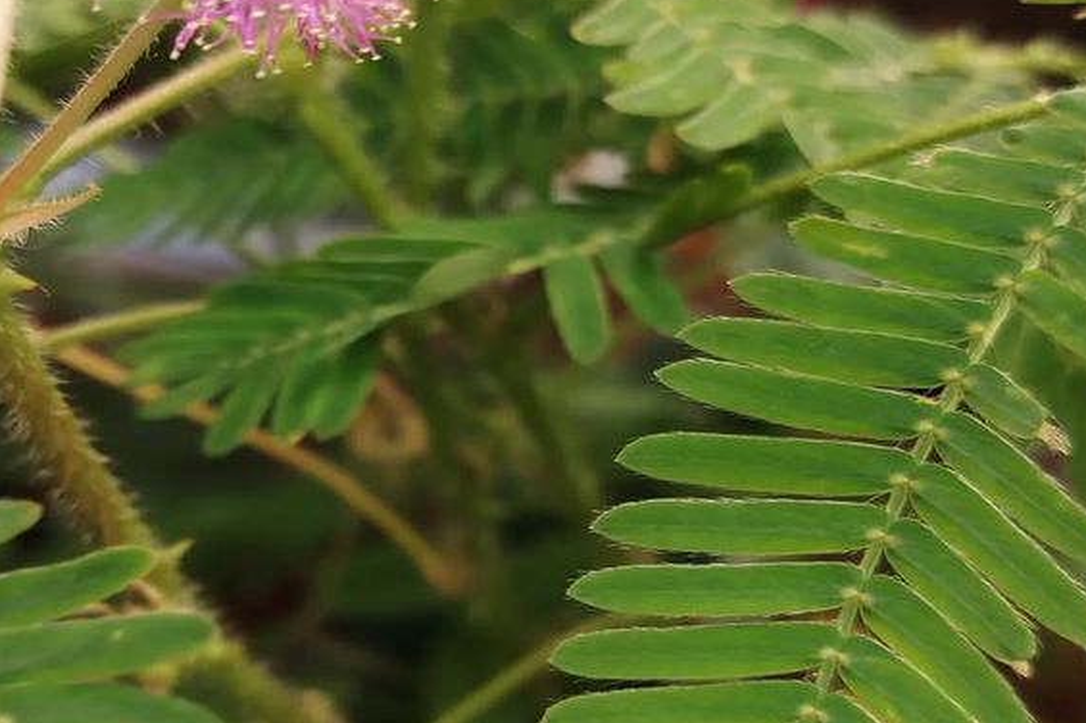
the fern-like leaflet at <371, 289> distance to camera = 113 millimetres
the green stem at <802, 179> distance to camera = 105 millimetres
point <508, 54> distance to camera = 129 millimetres
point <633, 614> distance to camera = 89 millimetres
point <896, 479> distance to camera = 90 millimetres
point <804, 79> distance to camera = 113 millimetres
